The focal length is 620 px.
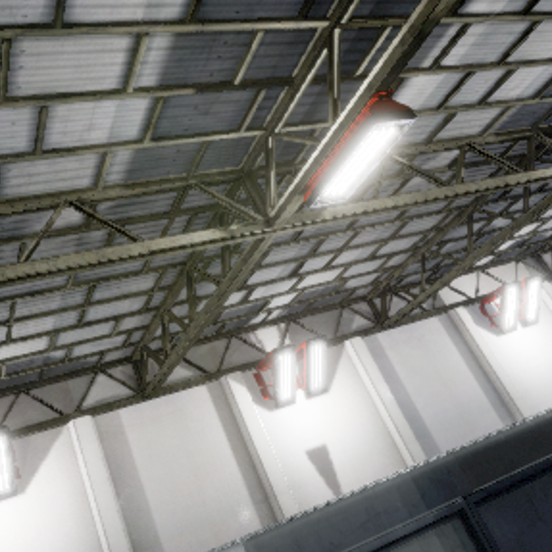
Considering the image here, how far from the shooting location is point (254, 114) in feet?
27.2

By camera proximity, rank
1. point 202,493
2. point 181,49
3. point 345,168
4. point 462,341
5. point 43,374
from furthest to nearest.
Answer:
point 462,341 > point 202,493 > point 43,374 > point 345,168 > point 181,49

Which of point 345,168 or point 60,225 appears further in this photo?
point 60,225

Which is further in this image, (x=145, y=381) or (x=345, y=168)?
(x=145, y=381)

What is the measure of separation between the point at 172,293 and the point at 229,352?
4542 millimetres

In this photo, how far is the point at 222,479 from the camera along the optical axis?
48.7 feet

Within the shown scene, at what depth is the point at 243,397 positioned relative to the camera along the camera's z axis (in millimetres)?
15833

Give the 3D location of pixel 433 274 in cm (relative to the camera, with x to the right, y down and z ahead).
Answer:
(461, -19, 2040)

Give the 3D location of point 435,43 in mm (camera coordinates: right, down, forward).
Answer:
(2105, -3241, 8755)

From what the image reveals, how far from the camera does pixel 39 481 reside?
1301cm

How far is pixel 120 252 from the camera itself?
7764 mm

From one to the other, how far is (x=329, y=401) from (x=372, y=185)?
7.10 meters

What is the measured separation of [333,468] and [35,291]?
9307 mm

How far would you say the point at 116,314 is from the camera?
491 inches

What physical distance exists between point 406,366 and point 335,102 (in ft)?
41.1

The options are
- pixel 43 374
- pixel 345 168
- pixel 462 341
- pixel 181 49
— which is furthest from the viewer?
pixel 462 341

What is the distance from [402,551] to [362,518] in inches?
15.6

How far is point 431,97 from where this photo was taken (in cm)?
1011

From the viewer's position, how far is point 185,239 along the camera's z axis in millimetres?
8298

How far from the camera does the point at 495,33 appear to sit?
30.3ft

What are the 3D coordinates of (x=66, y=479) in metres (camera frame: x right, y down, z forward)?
(-4.65, 4.41, 13.28)

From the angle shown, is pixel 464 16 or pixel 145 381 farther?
pixel 145 381

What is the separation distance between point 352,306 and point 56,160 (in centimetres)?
1304
